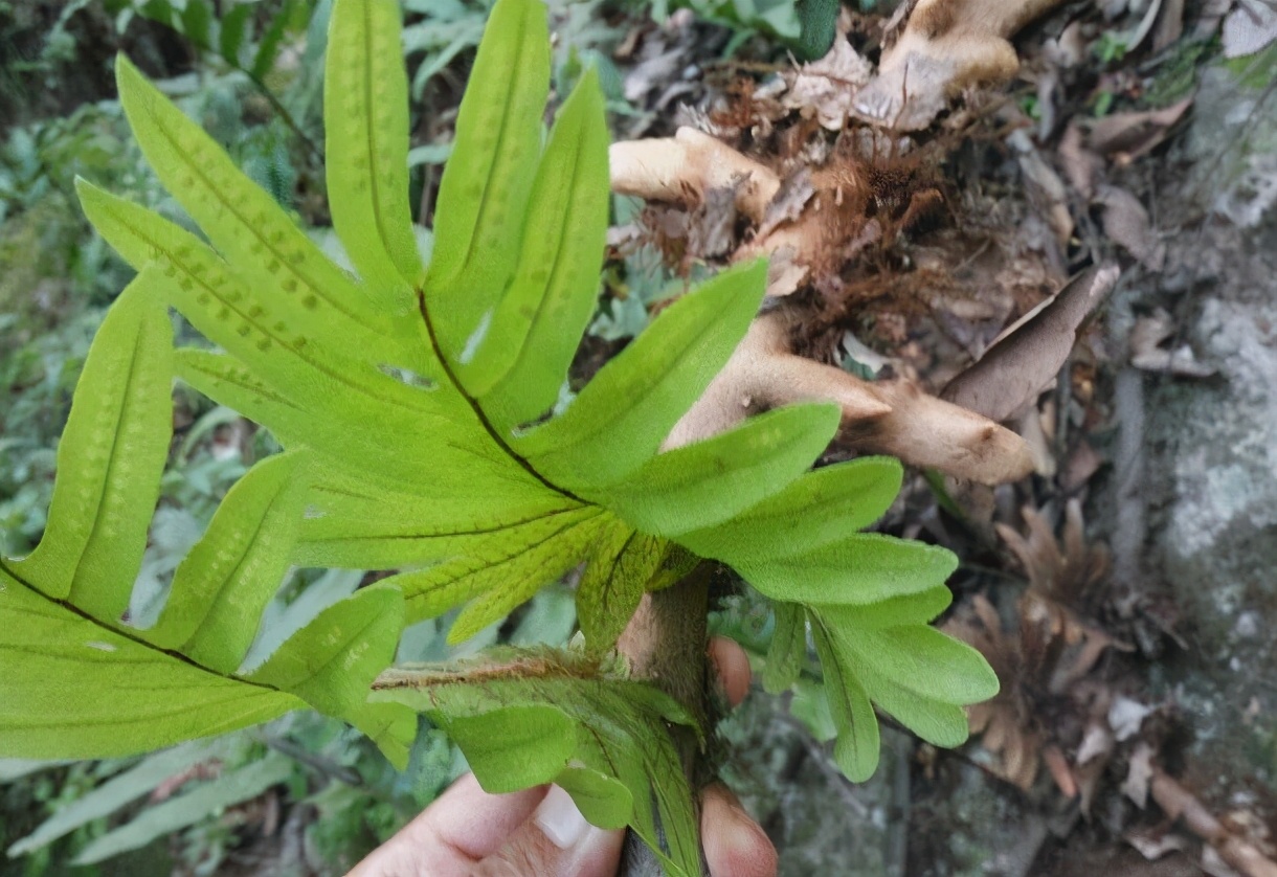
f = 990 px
What's the camera's distance to the dried brown leaf seen at column 1031, row 350 (centimetres)?

Its depth is about 36.1 cm.

How far away does the spot at column 378, row 57 sit from the point where this was shot (centimetres)?

21.5 cm from the camera.

Is the spot at column 117, row 447 less than 40 cm from the camera? Yes or no?

Yes.

